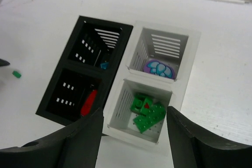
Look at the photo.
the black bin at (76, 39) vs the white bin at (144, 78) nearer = white bin
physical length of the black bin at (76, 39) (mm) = 186
